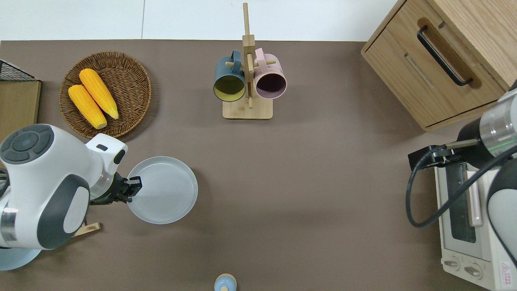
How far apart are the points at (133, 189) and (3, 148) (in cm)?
29.5
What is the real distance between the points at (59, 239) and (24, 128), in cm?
16.5
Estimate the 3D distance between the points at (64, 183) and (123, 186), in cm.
20.6
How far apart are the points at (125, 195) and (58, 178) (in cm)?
25.2
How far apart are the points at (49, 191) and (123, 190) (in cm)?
23.6
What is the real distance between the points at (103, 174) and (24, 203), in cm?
13.9
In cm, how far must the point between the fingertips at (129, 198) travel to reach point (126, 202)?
1.7
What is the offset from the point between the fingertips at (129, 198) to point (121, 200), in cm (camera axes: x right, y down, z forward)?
-0.1, -0.2, -3.8
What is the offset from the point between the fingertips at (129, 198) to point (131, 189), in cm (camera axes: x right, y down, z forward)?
2.6, -3.1, -4.6
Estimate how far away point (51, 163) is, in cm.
38.8
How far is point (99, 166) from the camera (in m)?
0.497
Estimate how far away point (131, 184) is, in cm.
63.2
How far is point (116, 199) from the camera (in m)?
0.648
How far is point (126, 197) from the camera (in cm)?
66.9
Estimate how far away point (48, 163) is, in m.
0.385
